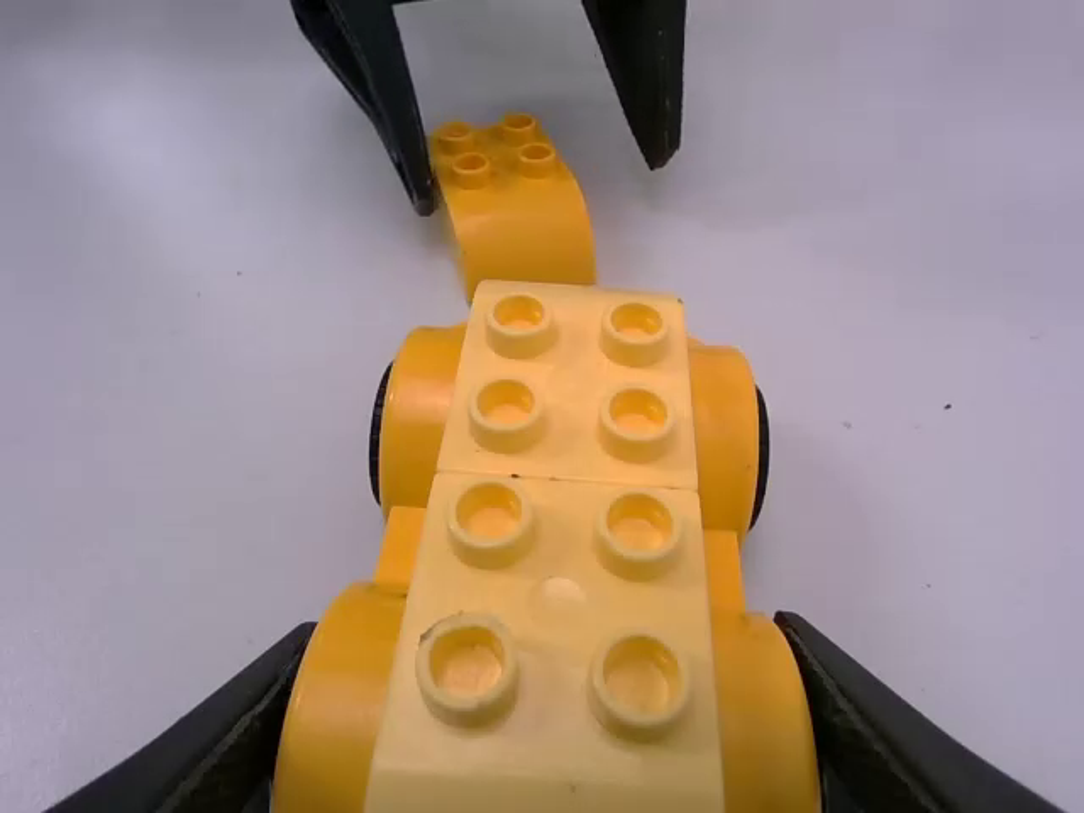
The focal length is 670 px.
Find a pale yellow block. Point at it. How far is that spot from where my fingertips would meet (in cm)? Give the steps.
Where the fingertips would meet: pixel (549, 657), depth ~ 9.5 cm
Pale yellow block: pixel (573, 373), depth ~ 8.7 cm
Forward = object depth - fingertip depth = 8.7 - 9.5 = -0.8 cm
Right of the fingertips ~ 0.3 cm
Down from the fingertips ~ -4.0 cm
Distance = sqrt(forward**2 + right**2 + down**2) = sqrt((-0.8)**2 + 0.3**2 + (-4.0)**2) = 4.1 cm
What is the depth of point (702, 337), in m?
0.146
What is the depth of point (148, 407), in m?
0.136
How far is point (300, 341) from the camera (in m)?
0.147
